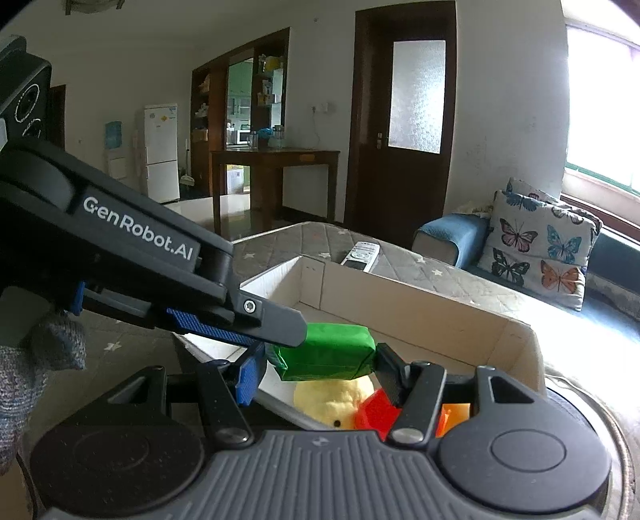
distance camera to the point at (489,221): 4.7 feet
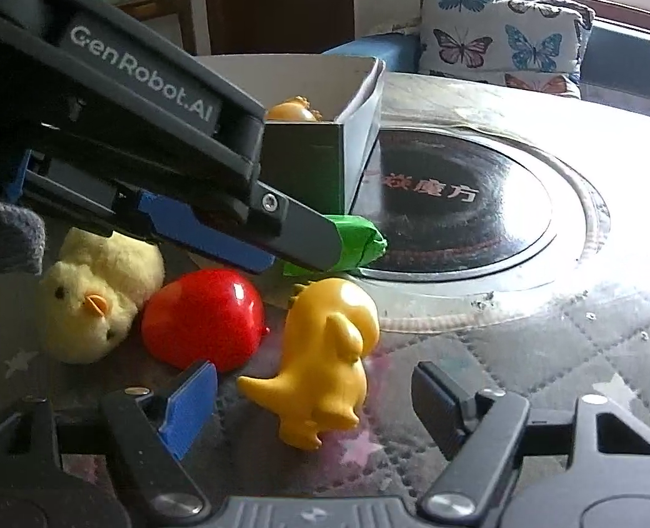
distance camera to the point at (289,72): 1.4 feet
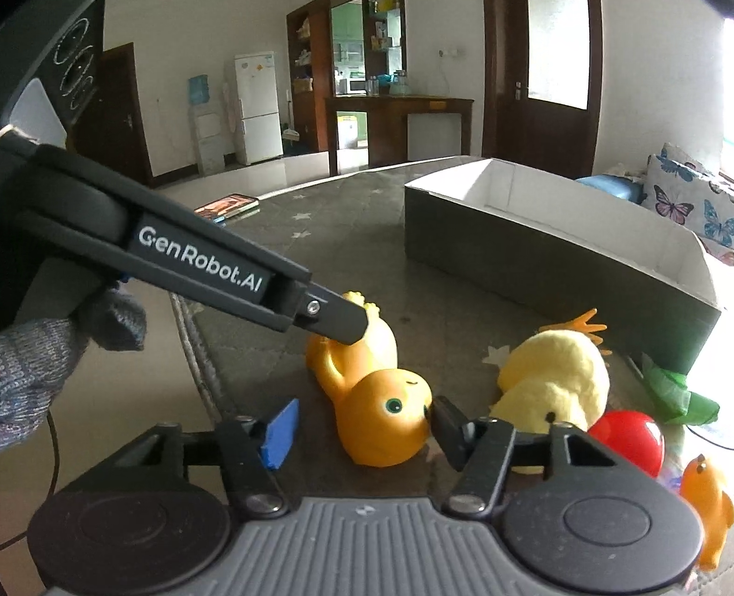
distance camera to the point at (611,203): 1.0 feet
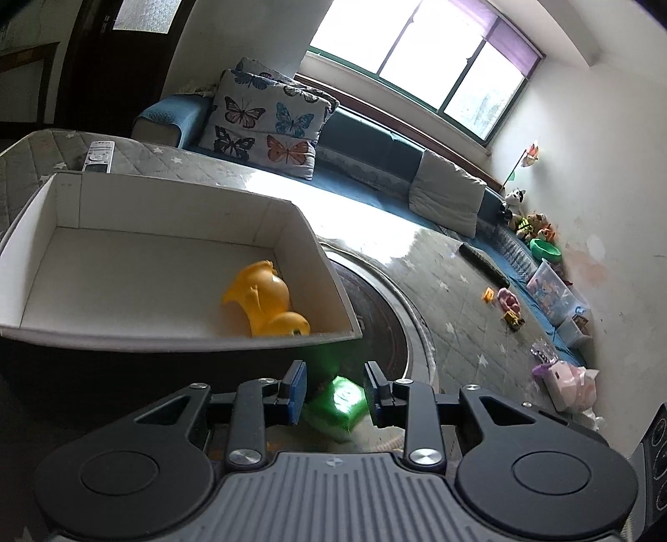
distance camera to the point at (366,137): 5.8 feet
